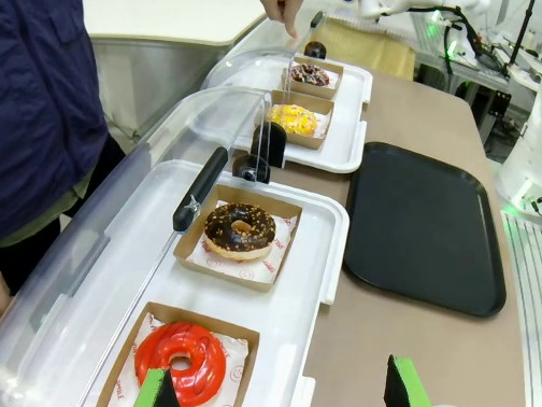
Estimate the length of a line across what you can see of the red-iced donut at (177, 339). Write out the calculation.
Real size ≈ 9.2 cm
Edges: (143, 340), (221, 383)
Size in the image = √((221 - 143)² + (383 - 340)²) = 89 px
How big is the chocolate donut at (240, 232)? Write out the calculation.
Real size ≈ 9.1 cm
Edges: (204, 232), (274, 232)
Size in the image = 274 - 204 = 70 px
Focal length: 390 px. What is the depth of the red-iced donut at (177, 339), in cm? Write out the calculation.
Distance = focal length × real size / size in the image = 390 × 9.2 / 89 = 40.3 cm
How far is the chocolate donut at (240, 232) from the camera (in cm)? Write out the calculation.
Distance = focal length × real size / size in the image = 390 × 9.1 / 70 = 50.7 cm
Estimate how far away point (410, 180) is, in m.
0.650
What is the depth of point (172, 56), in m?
1.385
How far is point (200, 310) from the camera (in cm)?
45.2
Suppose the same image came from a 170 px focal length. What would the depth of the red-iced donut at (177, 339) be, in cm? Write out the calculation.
Distance = focal length × real size / size in the image = 170 × 9.2 / 89 = 17.6 cm
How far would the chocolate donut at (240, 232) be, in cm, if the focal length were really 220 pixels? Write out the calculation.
Distance = focal length × real size / size in the image = 220 × 9.1 / 70 = 28.6 cm
